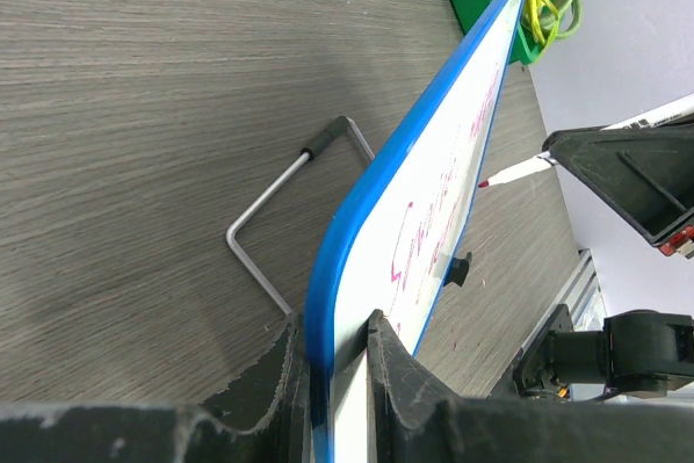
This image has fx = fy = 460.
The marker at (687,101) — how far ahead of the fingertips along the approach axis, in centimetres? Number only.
14.7

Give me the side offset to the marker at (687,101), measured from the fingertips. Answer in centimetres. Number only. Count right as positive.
19.3

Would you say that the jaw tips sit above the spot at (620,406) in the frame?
yes

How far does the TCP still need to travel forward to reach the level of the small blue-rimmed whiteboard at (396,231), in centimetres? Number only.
1.8

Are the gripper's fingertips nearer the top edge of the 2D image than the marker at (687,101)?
no

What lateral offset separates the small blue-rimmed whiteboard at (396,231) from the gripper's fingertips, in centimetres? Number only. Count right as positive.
1.9

